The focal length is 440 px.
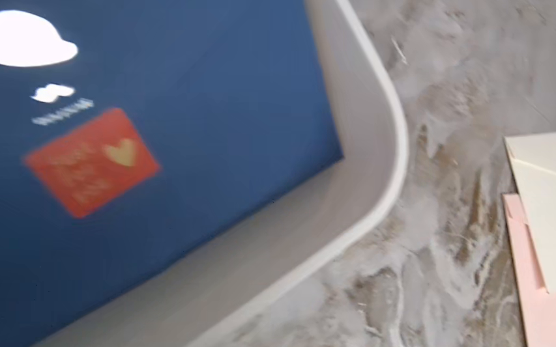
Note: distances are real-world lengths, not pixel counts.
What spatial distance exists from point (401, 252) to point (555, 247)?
13.0 centimetres

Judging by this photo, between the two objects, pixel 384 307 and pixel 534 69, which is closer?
pixel 384 307

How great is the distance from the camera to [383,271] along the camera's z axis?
25.5 centimetres

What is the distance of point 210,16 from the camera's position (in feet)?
0.663

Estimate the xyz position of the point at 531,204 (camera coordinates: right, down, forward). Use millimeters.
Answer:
(184, 18, 291)

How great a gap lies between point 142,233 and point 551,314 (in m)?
0.267

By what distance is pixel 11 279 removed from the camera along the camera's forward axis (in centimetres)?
18.6

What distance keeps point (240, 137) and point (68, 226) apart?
7.5cm

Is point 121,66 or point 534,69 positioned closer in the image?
point 121,66

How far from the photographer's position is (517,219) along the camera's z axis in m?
0.284

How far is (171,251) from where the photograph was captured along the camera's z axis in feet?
0.695

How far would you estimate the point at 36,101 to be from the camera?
7.13 inches

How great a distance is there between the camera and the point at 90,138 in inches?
7.47

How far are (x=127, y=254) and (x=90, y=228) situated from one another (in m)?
0.017

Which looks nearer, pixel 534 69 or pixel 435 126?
pixel 435 126

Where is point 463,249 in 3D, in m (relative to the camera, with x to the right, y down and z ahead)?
(0.122, 0.045, 0.270)

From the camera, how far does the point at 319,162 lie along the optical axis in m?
0.239

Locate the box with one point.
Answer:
[379, 146]
